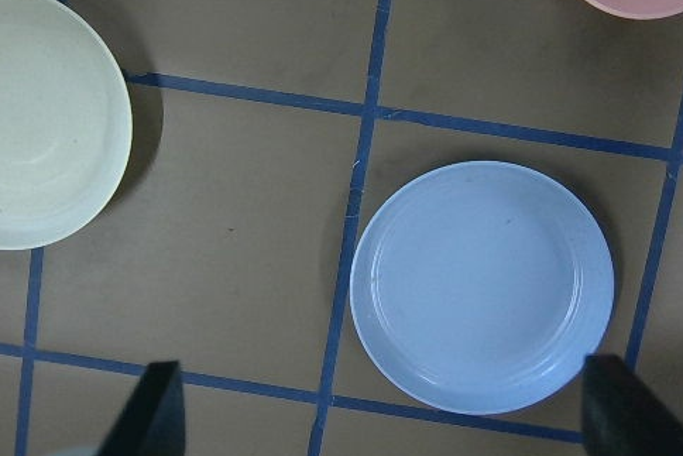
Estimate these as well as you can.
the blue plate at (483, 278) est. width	19.9 cm
